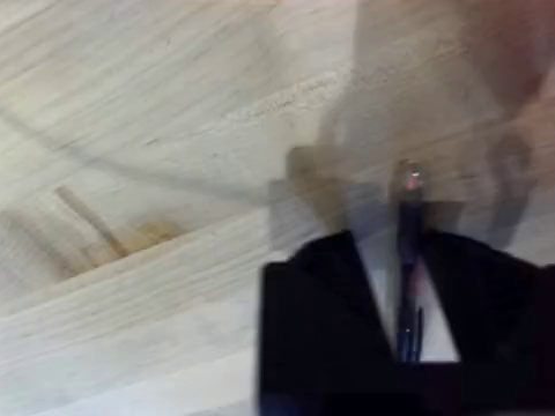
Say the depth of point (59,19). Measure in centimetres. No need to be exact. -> approximately 15 cm
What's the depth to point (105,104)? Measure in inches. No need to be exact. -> approximately 7 in
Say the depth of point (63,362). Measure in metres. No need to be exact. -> approximately 0.26 m
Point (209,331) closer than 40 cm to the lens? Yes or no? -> yes
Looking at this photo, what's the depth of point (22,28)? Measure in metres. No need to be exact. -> approximately 0.15 m
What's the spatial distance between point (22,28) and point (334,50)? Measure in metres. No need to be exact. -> approximately 0.11 m
